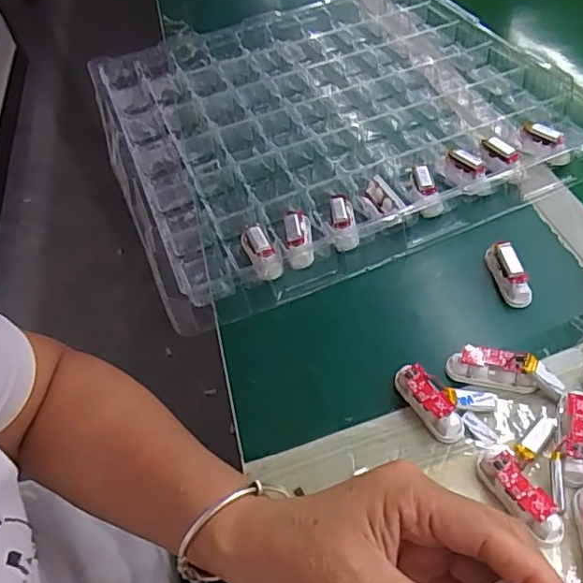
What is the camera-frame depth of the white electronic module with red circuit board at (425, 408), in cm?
37.2
